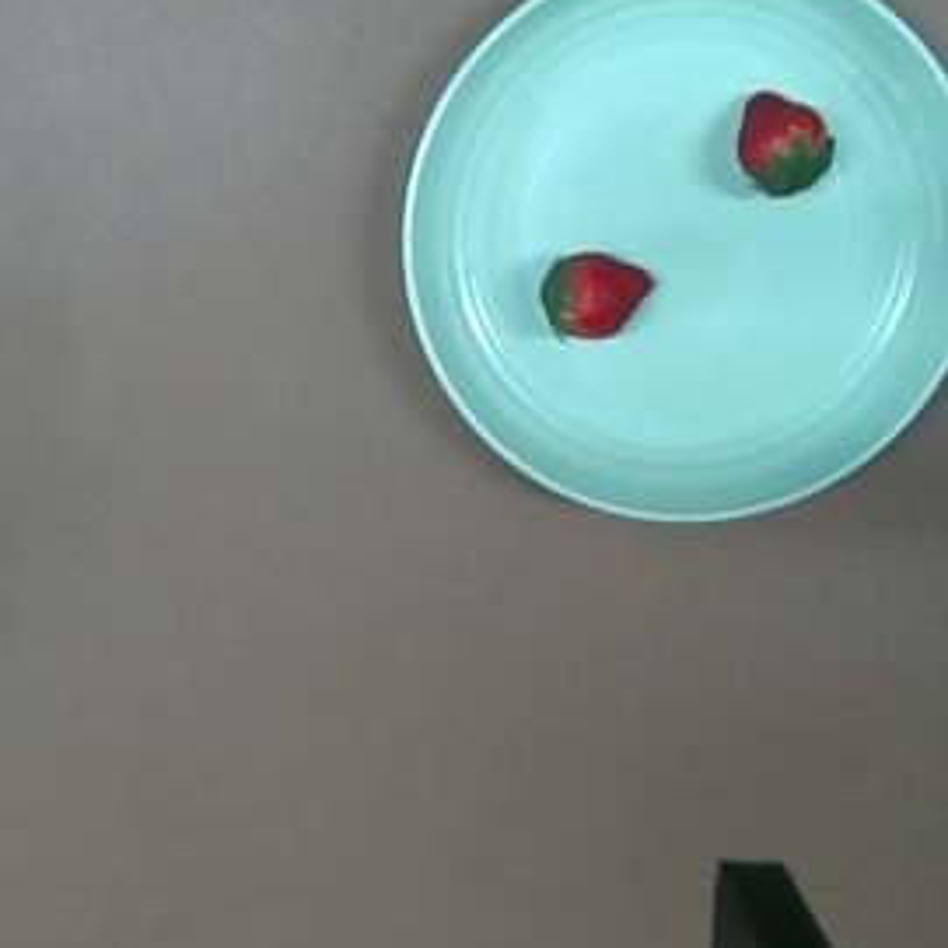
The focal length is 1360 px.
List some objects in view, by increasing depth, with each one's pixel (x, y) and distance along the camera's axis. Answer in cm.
red strawberry: [785, 145]; 45.1 cm
red strawberry: [585, 295]; 46.6 cm

